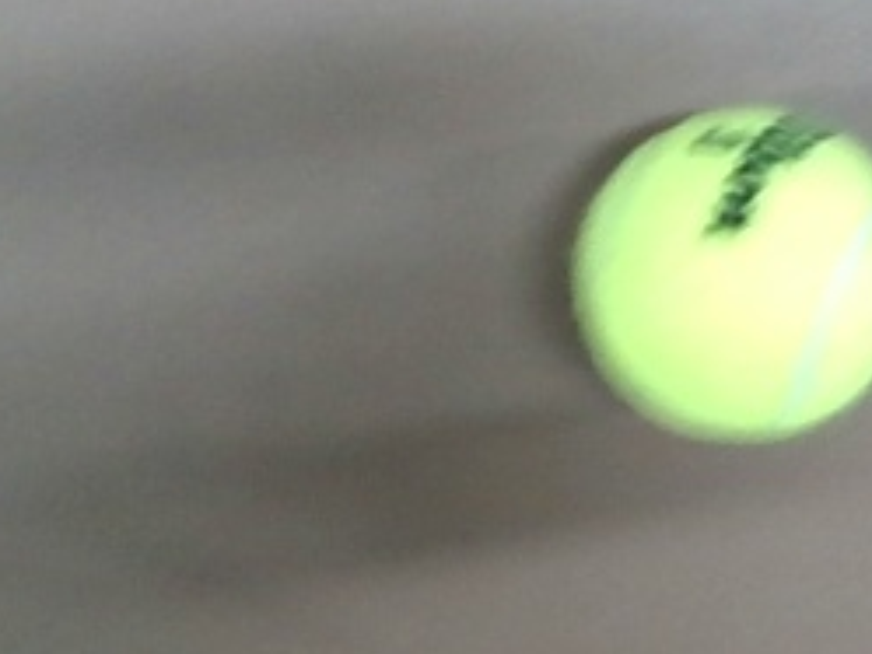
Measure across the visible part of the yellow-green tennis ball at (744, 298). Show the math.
Physical size ≈ 6.6 cm
Edge pixels: (744, 110), (744, 438)
Apparent size = 438 - 110 = 328 px
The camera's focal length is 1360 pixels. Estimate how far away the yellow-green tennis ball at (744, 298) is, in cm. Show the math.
Depth = focal length × physical size / apparent size = 1360 × 6.6 / 328 = 27.4 cm
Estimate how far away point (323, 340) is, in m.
0.312
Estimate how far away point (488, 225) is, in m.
0.309
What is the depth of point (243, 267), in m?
0.308
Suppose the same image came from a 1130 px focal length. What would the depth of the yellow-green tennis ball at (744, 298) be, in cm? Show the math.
Depth = focal length × physical size / apparent size = 1130 × 6.6 / 328 = 22.7 cm
